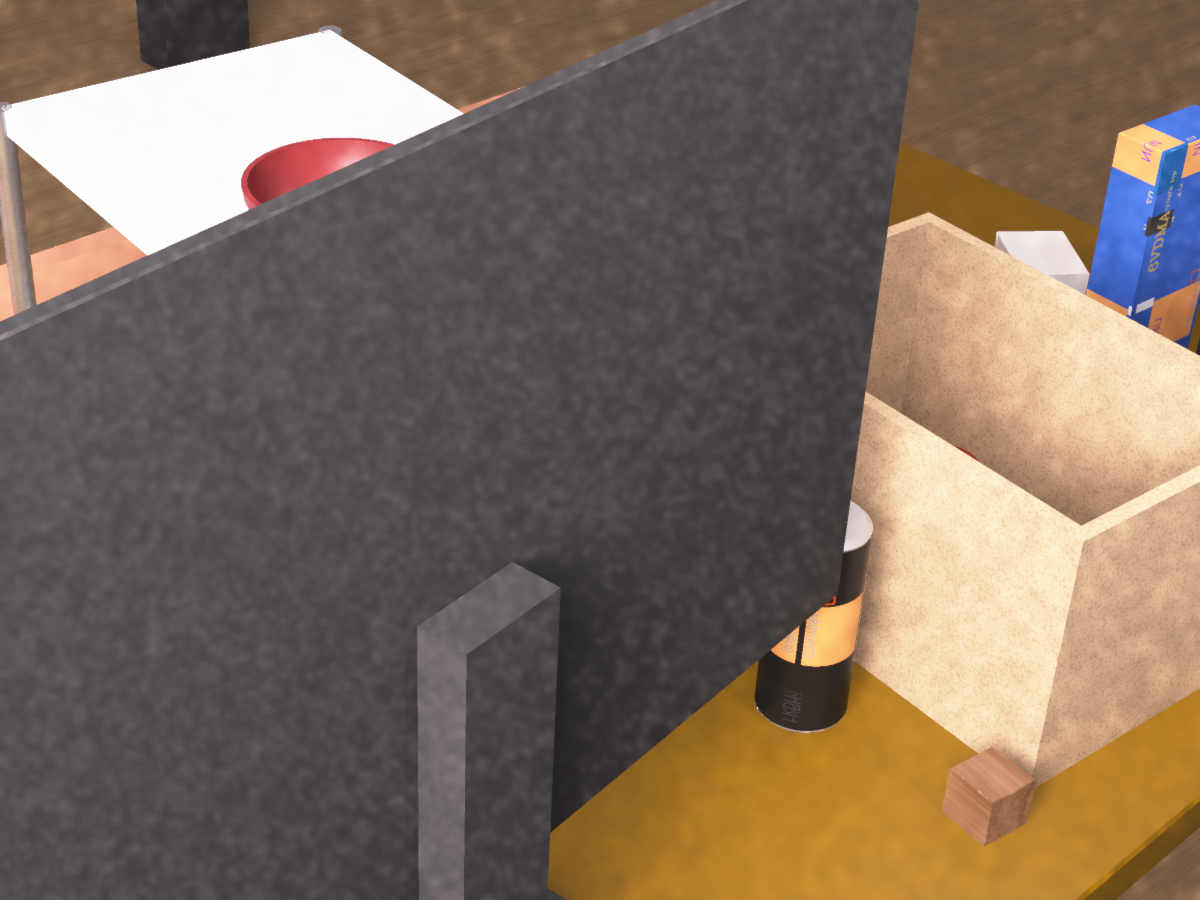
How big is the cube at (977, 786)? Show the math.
Real size ≈ 5.1 cm
Opposite edges: (953, 766), (1023, 824)
Apparent size = sqrt((1023 - 953)^2 + (824 - 766)^2) = 91 px
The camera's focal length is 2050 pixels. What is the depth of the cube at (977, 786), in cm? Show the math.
Depth = focal length * real size / apparent size = 2050 * 5.1 / 91 = 114.9 cm
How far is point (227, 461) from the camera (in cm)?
65.5
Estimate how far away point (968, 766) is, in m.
1.093
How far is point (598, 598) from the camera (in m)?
0.884
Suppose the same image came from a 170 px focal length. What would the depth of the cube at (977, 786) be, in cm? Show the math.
Depth = focal length * real size / apparent size = 170 * 5.1 / 91 = 9.5 cm
